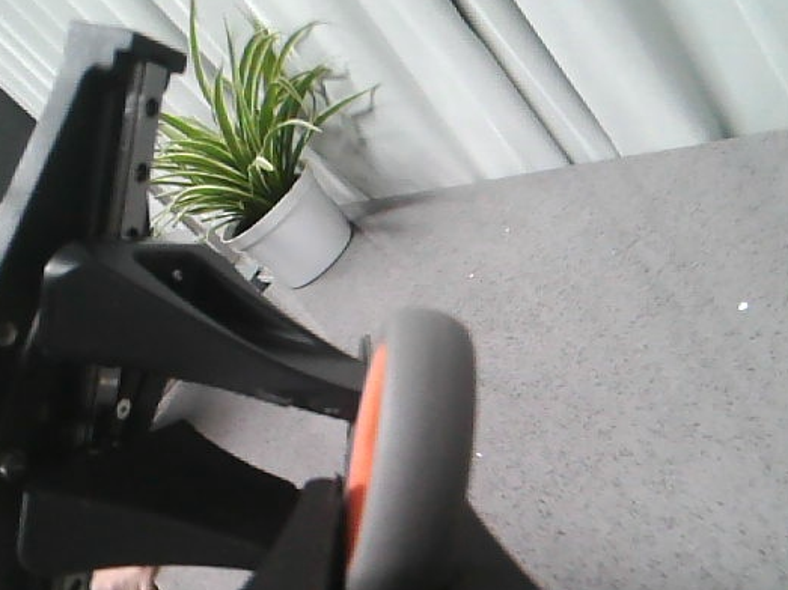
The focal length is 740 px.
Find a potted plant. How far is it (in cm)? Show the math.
Location: (232, 172)
Endpoints: (238, 250), (289, 36)
Size in the image = sqrt((289 - 238)^2 + (250 - 36)^2) = 220 px
Real size ≈ 32.6 cm
Distance from the camera = focal length * real size / size in the image = 740 * 32.6 / 220 = 109.7 cm
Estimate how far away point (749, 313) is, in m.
0.507
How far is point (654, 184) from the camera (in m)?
0.693
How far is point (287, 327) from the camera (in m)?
0.191
